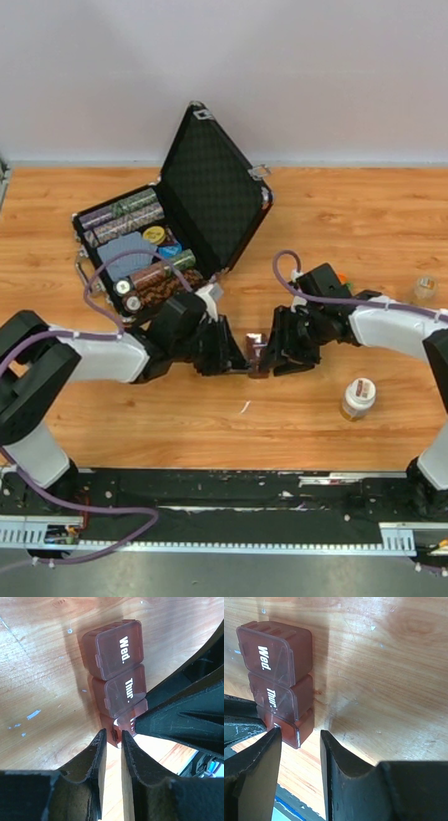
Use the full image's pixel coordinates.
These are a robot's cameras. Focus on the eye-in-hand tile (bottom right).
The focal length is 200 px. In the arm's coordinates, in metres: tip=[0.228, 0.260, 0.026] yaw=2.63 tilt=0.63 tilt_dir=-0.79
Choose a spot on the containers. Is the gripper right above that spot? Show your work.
Containers: pixel (273, 648)
Where the gripper would land: (300, 732)
Offset right in the image ~ -0.007 m
Offset up in the image ~ 0.067 m
Image right, in the arm's axes = (cos(yaw), sin(yaw)) = (cos(2.63), sin(2.63)) = (-0.872, 0.490)
Image up, in the arm's axes = (-sin(yaw), cos(yaw)) = (-0.490, -0.872)
Move = offset right * image right + offset up * image up = -0.007 * (-0.872, 0.490) + 0.067 * (-0.490, -0.872) = (-0.027, -0.062) m
Goal = tip + move = (0.228, 0.260) + (-0.027, -0.062) = (0.201, 0.198) m
Length of the move = sqrt((-0.027)**2 + (-0.062)**2) = 0.068 m
Lined up (within 0.02 m)? 0.068 >= 0.02, so no
